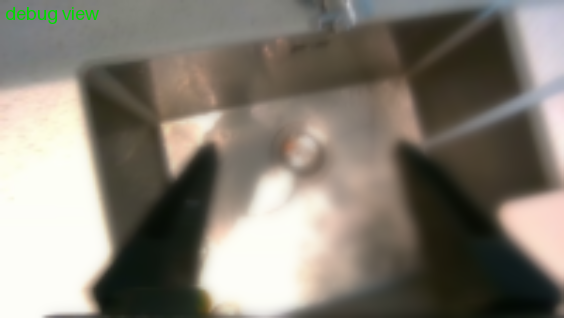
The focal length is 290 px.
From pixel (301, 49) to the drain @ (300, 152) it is 8.0 inches.
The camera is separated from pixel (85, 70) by 11.9 inches.
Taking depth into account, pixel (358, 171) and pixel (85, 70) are 17.1 inches apart.
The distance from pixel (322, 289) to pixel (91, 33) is 19.2 inches.
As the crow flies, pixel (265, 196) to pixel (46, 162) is 11.9 inches.
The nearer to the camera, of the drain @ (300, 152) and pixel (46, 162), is pixel (46, 162).
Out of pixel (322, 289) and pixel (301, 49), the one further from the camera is pixel (322, 289).
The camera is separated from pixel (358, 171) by 21.0 inches.
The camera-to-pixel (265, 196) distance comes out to 19.5 inches.
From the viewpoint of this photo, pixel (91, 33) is 12.0 inches away.
